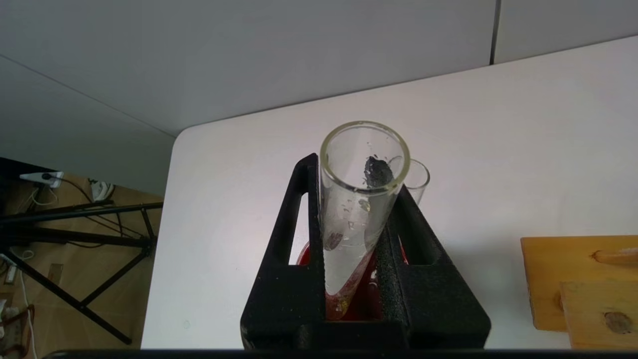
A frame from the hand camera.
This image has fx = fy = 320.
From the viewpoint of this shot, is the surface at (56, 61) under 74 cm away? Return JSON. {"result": true}
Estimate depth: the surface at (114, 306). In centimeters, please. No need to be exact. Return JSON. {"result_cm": 147}
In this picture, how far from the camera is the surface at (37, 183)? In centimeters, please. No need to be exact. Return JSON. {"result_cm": 197}
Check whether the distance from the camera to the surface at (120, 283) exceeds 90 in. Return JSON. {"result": false}
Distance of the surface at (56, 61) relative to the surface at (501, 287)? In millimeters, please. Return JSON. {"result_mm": 437}
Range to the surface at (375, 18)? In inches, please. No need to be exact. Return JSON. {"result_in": 10}
